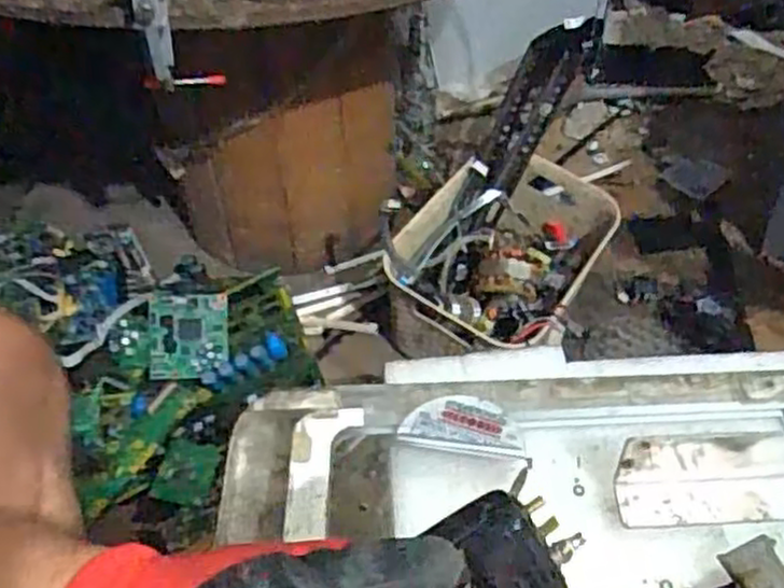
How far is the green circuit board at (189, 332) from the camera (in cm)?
88.8
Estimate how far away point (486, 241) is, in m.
0.909
